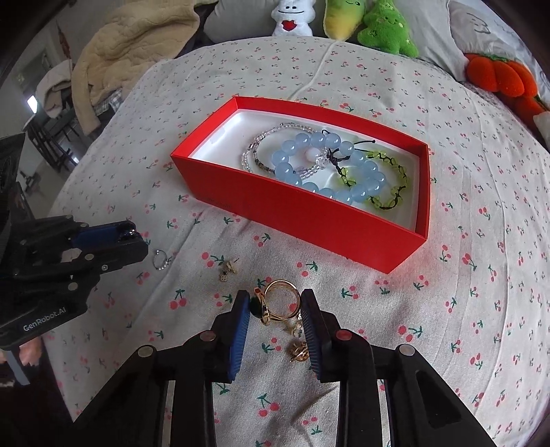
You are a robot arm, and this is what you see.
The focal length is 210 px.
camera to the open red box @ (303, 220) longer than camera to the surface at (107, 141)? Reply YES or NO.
NO.
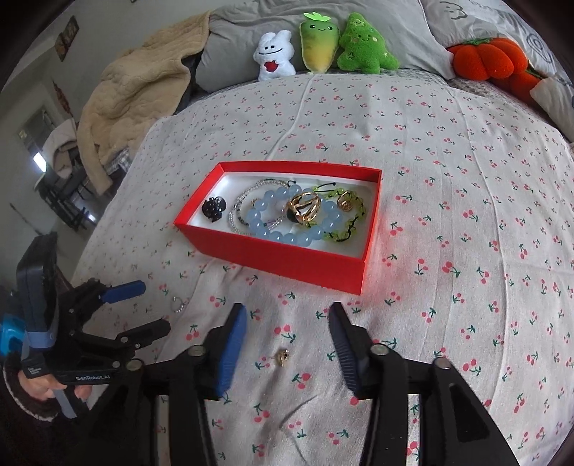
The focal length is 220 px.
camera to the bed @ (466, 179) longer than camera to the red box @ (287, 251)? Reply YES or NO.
YES.
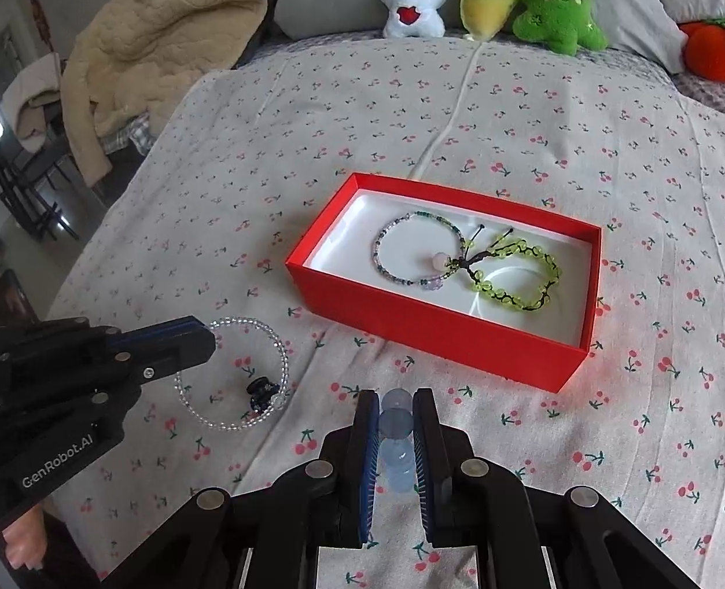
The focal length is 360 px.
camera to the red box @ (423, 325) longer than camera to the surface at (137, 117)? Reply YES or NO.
NO.
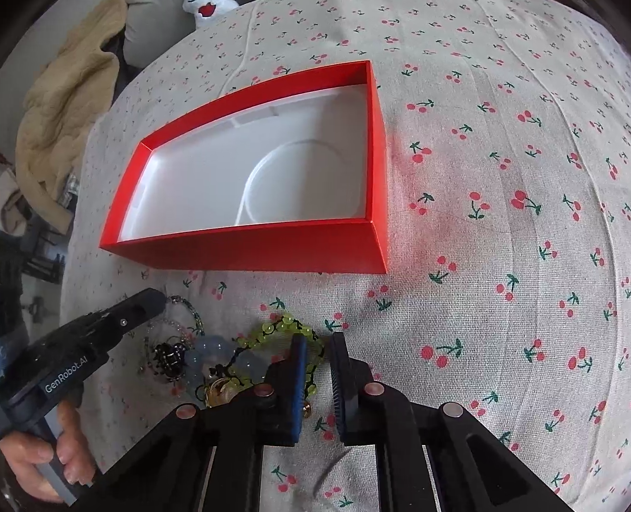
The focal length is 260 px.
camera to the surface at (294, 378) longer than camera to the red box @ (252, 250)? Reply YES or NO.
NO.
